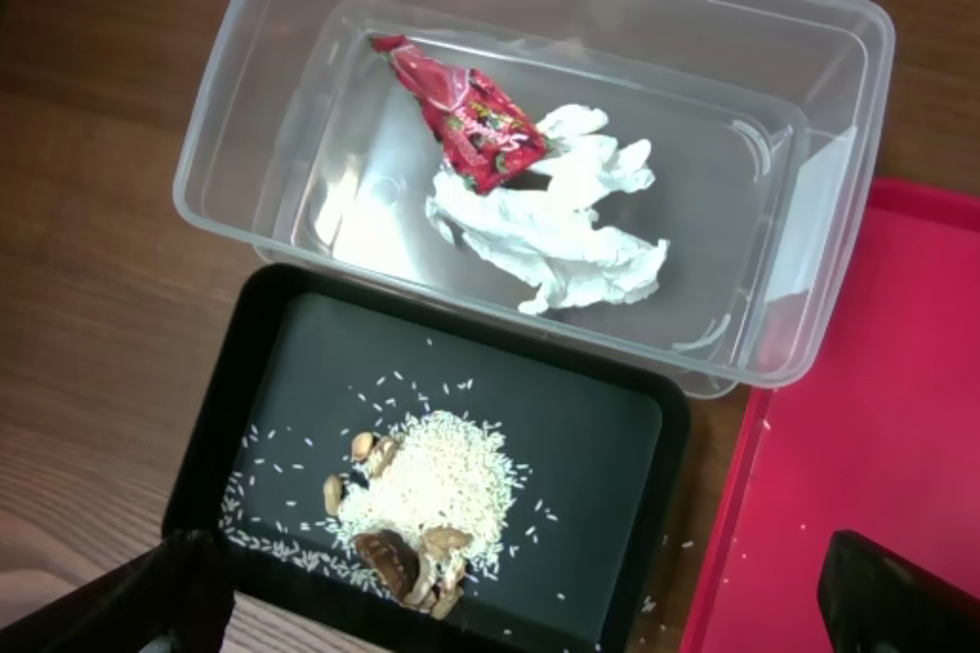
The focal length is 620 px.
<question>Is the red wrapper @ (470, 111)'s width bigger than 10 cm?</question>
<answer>nope</answer>
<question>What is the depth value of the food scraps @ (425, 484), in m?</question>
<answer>0.373 m</answer>
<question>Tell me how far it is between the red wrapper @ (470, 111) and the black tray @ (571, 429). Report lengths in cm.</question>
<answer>20.2 cm</answer>
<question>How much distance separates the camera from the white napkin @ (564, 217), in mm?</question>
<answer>344 mm</answer>
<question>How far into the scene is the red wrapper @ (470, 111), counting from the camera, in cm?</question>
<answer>37.5 cm</answer>
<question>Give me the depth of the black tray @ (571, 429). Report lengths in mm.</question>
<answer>372 mm</answer>
